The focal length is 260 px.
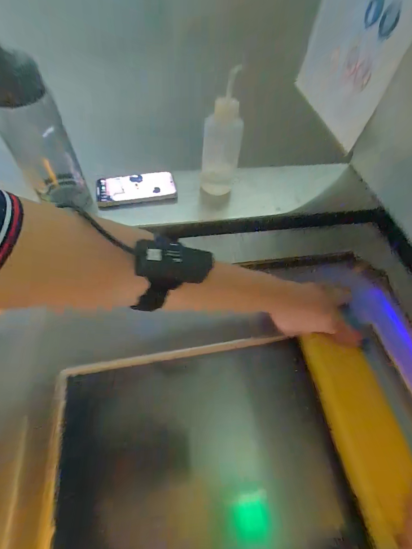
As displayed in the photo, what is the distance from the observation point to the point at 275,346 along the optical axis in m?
0.437

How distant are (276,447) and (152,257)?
0.402 m

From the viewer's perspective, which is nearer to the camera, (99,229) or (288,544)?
(99,229)

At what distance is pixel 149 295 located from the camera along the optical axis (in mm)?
277

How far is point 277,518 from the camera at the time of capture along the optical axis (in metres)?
0.395

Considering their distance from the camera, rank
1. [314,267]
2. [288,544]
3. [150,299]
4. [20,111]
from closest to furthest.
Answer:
[150,299] → [20,111] → [288,544] → [314,267]

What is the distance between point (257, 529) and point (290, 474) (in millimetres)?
96

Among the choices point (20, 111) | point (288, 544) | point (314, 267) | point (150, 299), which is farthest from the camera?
point (314, 267)

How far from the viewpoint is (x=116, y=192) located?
52.5 centimetres

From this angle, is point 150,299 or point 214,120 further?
point 214,120

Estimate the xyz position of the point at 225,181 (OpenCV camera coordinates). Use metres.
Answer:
(0.041, -0.199, 0.556)

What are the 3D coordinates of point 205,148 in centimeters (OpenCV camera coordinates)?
(-0.1, -25.7, 52.9)

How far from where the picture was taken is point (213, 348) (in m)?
0.426

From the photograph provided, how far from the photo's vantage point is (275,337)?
429mm

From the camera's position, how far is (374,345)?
436 millimetres

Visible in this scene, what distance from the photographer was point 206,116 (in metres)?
0.459

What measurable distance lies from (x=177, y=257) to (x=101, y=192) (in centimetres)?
38.2

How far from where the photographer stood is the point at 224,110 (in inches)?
17.55

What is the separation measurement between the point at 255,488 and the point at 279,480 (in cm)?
4.5

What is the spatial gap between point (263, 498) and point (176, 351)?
275mm

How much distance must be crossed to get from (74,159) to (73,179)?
0.052 metres

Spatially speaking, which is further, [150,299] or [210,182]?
[210,182]

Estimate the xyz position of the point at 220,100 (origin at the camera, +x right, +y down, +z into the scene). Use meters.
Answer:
(0.024, -0.288, 0.429)
